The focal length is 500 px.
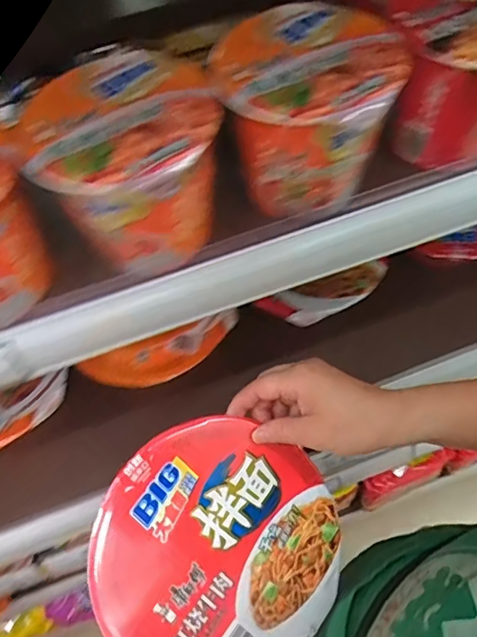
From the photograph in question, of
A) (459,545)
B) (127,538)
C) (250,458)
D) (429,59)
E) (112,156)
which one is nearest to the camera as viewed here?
(112,156)

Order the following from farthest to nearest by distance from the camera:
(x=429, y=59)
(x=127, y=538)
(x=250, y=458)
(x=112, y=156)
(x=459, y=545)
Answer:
(x=250, y=458), (x=127, y=538), (x=459, y=545), (x=429, y=59), (x=112, y=156)

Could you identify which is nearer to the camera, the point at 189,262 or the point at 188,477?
the point at 189,262

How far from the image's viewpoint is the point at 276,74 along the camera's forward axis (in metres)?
0.289

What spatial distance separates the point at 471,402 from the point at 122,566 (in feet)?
0.887

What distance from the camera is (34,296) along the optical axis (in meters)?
0.324

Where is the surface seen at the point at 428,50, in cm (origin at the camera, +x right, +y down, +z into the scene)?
(11.0, -15.5, 29.3)

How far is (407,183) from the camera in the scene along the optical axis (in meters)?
0.354

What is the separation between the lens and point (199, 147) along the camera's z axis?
26.8cm

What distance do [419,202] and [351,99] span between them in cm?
12.8

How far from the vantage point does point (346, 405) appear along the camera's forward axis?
355 millimetres

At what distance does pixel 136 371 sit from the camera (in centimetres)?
51.5

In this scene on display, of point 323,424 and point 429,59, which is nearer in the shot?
point 429,59

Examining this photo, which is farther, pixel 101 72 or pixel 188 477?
pixel 188 477

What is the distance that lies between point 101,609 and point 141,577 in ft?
0.104

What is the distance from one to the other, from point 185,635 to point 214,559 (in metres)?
0.053

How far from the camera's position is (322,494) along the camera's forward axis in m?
0.409

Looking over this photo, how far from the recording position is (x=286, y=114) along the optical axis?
0.269m

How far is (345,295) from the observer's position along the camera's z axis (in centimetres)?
56.1

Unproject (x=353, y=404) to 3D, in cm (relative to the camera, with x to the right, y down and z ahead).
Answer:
(8.1, 6.1, 35.6)

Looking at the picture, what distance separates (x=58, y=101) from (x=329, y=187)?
6.76 inches

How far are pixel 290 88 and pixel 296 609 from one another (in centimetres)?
36.3

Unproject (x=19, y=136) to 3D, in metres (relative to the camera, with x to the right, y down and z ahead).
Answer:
(-0.118, -0.098, 0.272)
